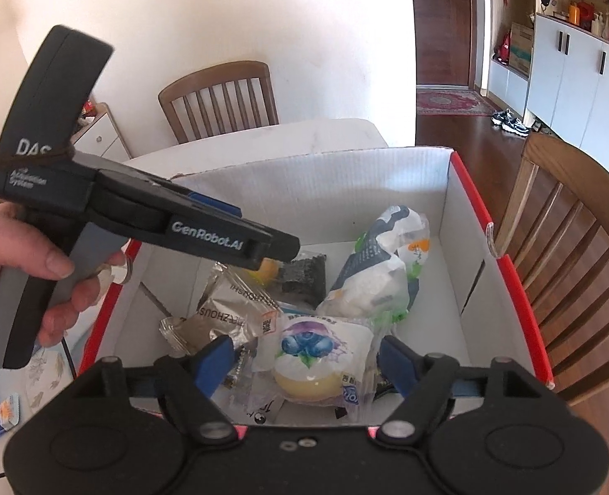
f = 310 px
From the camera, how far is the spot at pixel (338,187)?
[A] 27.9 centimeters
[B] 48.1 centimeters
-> A
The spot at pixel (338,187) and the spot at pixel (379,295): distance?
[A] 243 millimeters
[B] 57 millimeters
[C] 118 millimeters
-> C
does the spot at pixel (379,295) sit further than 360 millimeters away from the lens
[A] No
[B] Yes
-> A
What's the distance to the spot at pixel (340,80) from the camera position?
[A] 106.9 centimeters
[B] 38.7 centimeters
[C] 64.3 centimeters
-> A
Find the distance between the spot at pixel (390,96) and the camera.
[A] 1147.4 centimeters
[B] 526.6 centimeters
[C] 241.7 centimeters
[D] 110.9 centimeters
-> D
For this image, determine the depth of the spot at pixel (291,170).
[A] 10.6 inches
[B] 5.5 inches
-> A
